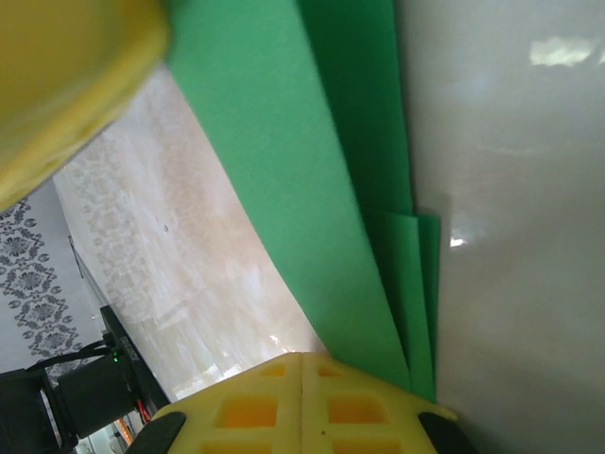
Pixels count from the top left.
Straight-line range from the fingertips to the green paper located at [393, 232]: 0.052 m.
